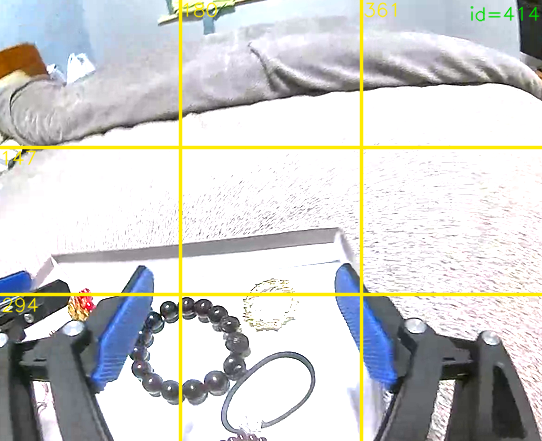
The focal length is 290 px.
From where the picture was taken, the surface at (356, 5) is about 1.619 m away.
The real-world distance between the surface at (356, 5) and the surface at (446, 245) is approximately 2.196 m.
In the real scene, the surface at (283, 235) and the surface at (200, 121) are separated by 0.439 m, point to point.
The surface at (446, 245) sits 0.203 m from the camera.
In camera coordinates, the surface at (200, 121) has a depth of 0.554 m.
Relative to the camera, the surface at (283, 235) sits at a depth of 0.203 m.
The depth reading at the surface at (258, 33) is 0.921 m.
